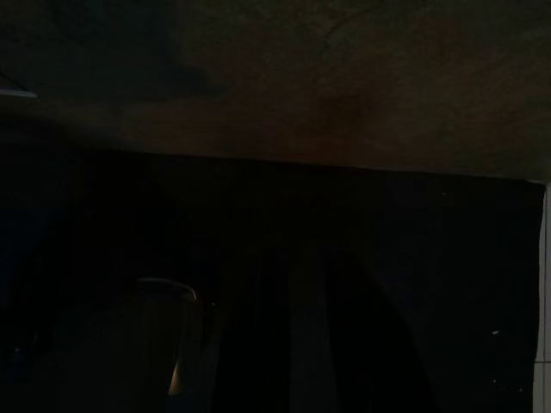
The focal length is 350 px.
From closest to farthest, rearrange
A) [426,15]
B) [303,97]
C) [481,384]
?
1. [426,15]
2. [303,97]
3. [481,384]

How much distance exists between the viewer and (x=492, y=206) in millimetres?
673

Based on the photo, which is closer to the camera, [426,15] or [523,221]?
[426,15]

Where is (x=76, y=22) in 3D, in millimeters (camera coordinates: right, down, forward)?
(-124, -110, 220)

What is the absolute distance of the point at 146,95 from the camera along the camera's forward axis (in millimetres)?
340

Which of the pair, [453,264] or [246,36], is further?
[453,264]

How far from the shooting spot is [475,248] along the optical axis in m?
0.66

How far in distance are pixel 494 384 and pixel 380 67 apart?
0.66m

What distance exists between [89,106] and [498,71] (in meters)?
0.39

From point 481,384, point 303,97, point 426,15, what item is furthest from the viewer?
point 481,384

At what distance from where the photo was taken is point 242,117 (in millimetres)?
387

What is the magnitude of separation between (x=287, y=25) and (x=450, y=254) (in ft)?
1.92

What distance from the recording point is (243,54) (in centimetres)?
24.8

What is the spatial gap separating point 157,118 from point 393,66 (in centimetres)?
27.7

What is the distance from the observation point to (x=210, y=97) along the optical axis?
0.33m

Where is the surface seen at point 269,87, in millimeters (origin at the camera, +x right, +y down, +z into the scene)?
(-5, -94, 297)

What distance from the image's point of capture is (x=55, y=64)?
0.28m

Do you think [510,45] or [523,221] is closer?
[510,45]

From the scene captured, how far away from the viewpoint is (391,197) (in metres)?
0.66

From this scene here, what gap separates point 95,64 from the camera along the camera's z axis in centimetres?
27.6

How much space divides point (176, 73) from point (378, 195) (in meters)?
0.48

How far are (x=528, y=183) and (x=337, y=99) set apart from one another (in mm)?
548

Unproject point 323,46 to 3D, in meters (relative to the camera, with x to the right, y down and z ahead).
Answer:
(0.031, -0.100, 0.231)
